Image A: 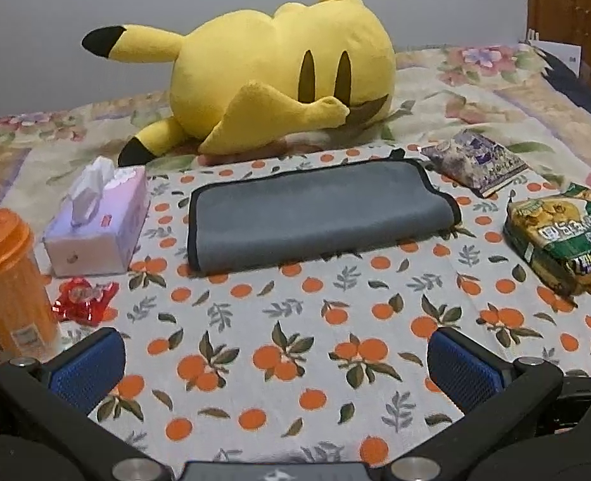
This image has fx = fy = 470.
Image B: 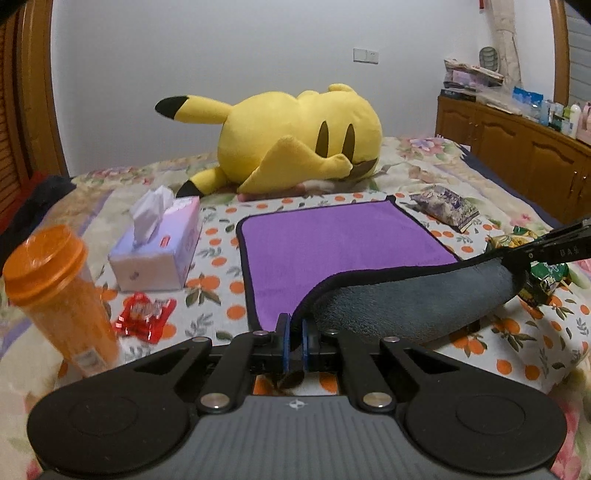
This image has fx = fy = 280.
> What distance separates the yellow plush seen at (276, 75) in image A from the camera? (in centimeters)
71.8 centimetres
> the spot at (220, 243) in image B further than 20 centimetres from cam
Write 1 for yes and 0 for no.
1
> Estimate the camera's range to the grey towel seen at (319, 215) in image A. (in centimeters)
54.6 centimetres
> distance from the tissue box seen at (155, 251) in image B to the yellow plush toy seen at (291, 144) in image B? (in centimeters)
31.0 centimetres
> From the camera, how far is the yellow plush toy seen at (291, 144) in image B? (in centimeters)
46.9 centimetres
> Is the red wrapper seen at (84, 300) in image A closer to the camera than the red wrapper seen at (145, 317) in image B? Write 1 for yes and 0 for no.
0
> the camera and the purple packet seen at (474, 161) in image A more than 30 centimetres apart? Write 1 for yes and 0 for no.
1
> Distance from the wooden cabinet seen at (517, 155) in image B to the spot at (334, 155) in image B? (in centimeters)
125.9 centimetres
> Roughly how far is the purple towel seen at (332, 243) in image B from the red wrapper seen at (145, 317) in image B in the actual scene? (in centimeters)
26.2 centimetres
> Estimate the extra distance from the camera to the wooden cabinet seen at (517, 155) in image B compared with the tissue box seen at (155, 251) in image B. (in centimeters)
77.4 centimetres
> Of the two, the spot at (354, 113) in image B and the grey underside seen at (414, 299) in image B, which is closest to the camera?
the grey underside seen at (414, 299) in image B
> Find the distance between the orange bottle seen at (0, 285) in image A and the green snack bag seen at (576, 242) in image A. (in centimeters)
53.9 centimetres
